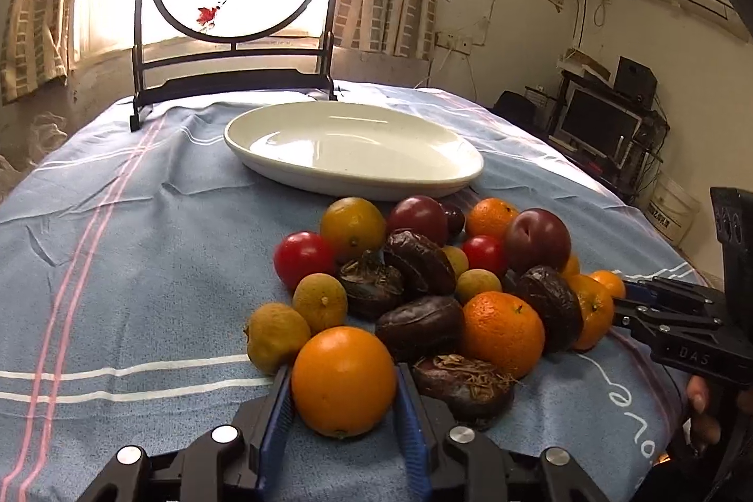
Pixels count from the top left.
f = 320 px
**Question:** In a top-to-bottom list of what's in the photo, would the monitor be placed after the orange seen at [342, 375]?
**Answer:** No.

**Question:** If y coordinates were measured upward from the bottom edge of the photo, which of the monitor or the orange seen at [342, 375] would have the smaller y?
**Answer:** The orange.

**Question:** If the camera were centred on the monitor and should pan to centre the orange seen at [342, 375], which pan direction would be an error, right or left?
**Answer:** Right.

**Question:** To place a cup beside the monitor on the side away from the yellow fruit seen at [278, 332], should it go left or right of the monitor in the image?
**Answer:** Right.

